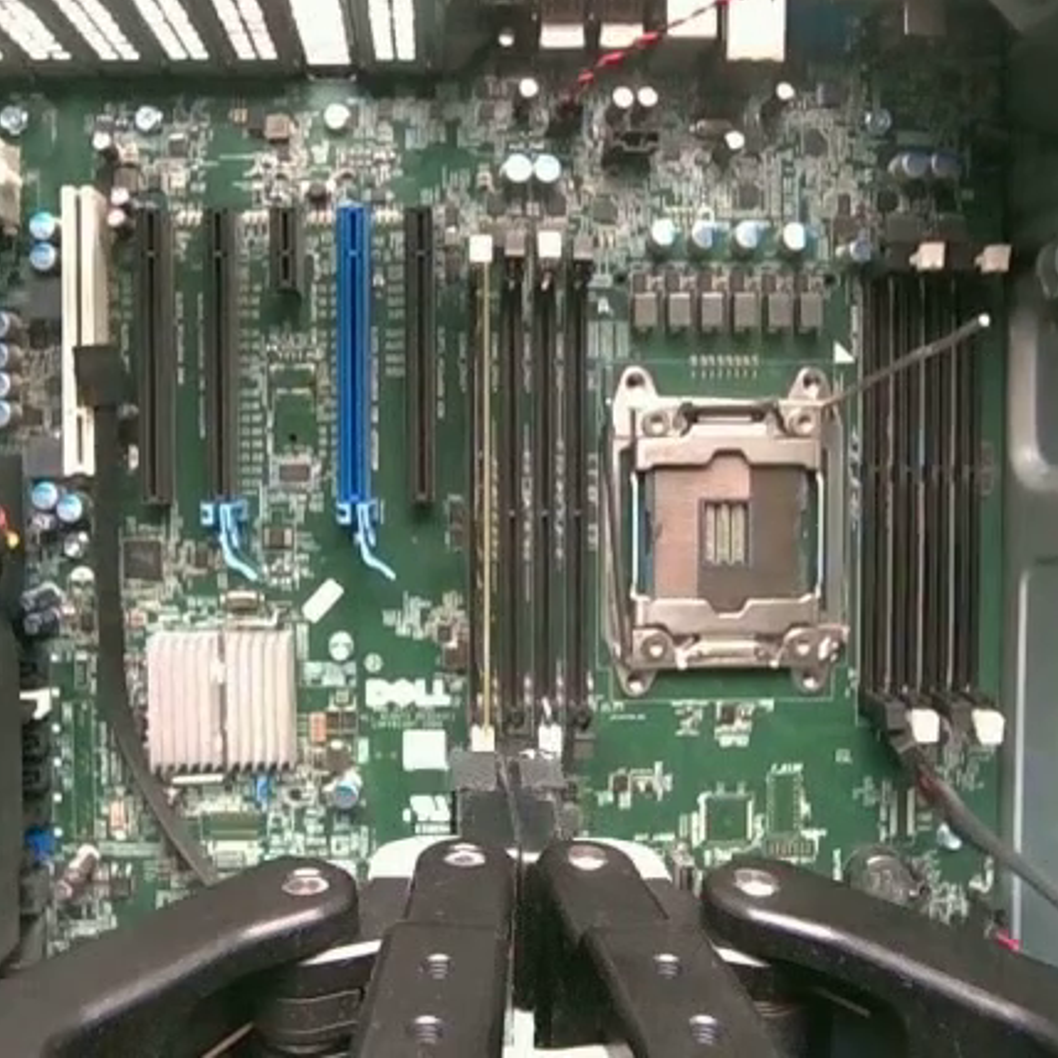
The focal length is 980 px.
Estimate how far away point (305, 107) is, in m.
0.304
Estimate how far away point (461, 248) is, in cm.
30.6
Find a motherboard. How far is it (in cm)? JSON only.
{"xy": [517, 463], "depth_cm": 30.6}
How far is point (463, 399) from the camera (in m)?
0.307
